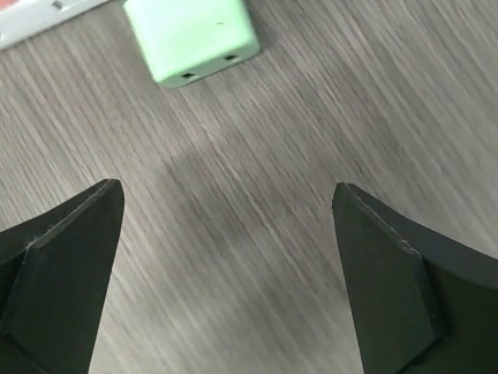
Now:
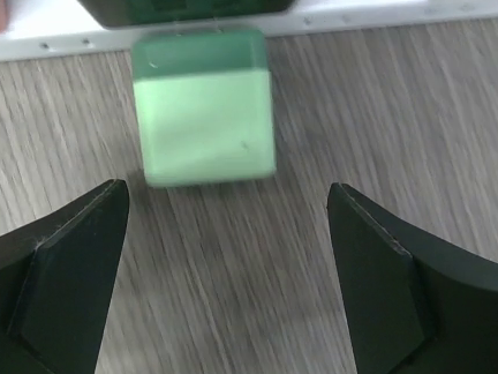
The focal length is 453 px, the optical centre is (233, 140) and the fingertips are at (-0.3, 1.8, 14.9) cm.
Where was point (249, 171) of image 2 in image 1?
[232, 45]
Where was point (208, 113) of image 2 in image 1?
[185, 8]
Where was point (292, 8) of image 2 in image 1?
out of view
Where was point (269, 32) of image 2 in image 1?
out of view
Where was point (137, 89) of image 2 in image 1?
[128, 7]
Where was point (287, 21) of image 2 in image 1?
out of view
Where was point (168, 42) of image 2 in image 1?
out of view
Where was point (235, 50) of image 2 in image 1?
out of view
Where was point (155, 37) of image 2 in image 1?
out of view
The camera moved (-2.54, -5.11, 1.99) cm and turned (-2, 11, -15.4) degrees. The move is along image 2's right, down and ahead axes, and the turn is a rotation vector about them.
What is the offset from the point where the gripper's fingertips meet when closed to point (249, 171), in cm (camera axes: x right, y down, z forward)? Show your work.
In image 1: (232, 45)
Lens distortion: small
With the camera's turn undone = (232, 45) rotated by (2, -11, 15.4) degrees = (173, 19)
Parallax in y = 19 - 171 = -152 px
Pixels from centre = 19 - 140 = -121 px
Depth = (focal length * move down - pixels from centre * move ahead) / parallax = (453 * (-5.11) - (-121) * 1.99) / (-152) = (-2314.83 - (-240.79)) / (-152) = -2074.04 / (-152) = 13.6 cm
Right of the camera = (x - centre x) * depth / focal length = (249 - 233) * 13.6 / 453 = 0.5 cm
Down from the camera = (y - centre y) * depth / focal length = (171 - 140) * 13.6 / 453 = 0.9 cm
From the fingertips = (right, down, depth) - fingertips = (0.5, 0.9, 13.6) - (-0.3, 1.8, 14.9) = (0.8, -0.9, -1.3) cm
Between the fingers? maybe
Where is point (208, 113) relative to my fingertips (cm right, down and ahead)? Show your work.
In image 1: (185, 8)
Lens distortion: small
With the camera's turn undone = (185, 8) rotated by (2, -11, 15.4) degrees = (136, -34)
Parallax in y = -34 - 113 = -147 px
Pixels from centre = -34 - 140 = -174 px
Depth = (focal length * move down - pixels from centre * move ahead) / parallax = (453 * (-5.11) - (-174) * 1.99) / (-147) = (-2314.83 - (-346.26)) / (-147) = -1968.57 / (-147) = 13.4 cm
Right of the camera = (x - centre x) * depth / focal length = (208 - 233) * 13.4 / 453 = -0.7 cm
Down from the camera = (y - centre y) * depth / focal length = (113 - 140) * 13.4 / 453 = -0.8 cm
From the fingertips = (right, down, depth) - fingertips = (-0.7, -0.8, 13.4) - (-0.3, 1.8, 14.9) = (-0.4, -2.6, -1.5) cm
Between the fingers? no
